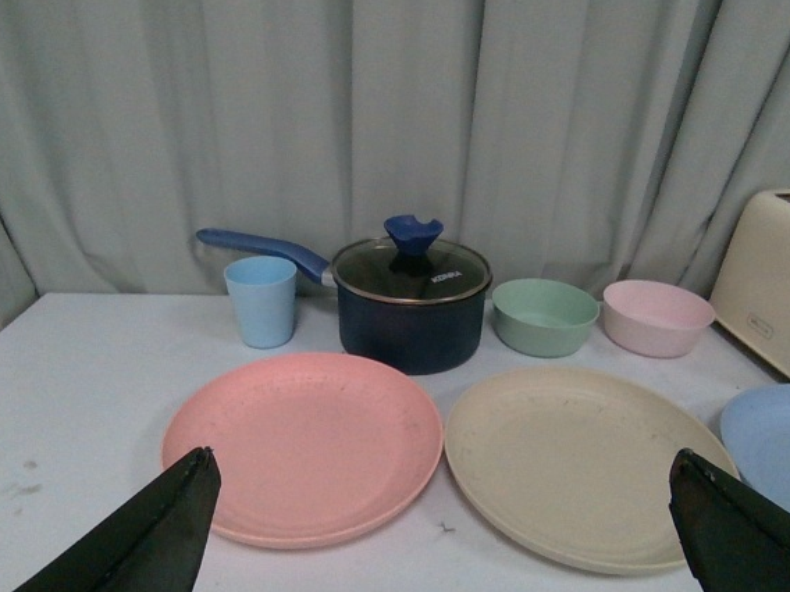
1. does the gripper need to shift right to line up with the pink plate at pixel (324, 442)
no
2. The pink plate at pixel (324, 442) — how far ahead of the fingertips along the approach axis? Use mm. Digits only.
296
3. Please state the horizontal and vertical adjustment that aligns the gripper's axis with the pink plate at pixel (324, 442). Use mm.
58 left; 253 down
